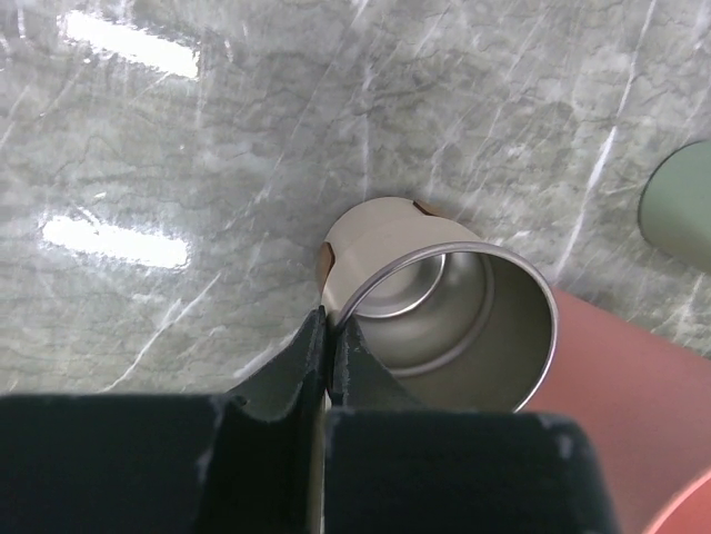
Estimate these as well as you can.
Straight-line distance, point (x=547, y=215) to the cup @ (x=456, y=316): 8.8 cm.
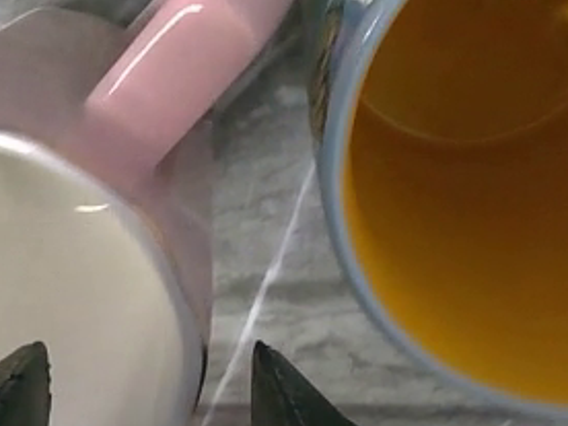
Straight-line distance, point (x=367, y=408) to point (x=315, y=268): 5.7 cm.
